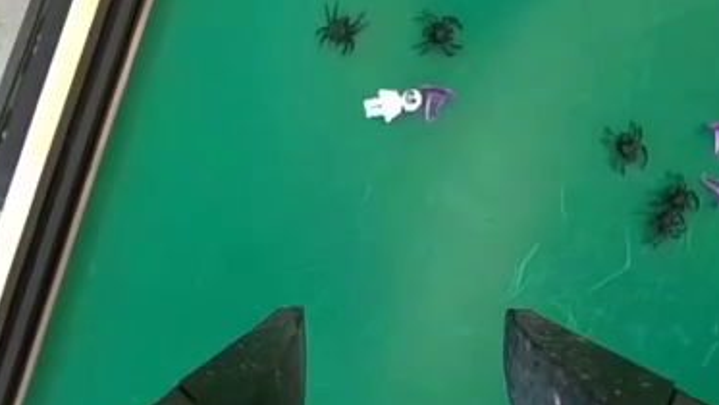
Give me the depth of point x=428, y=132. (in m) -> That's 0.400 meters.
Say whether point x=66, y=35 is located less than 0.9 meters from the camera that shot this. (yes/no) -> Yes
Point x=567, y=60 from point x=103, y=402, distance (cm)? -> Estimated: 36.3 centimeters.
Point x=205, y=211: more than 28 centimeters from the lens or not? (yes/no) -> Yes
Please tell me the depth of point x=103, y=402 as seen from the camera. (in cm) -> Close to 37.0 centimeters.
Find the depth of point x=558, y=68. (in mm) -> Approximately 411 millimeters.
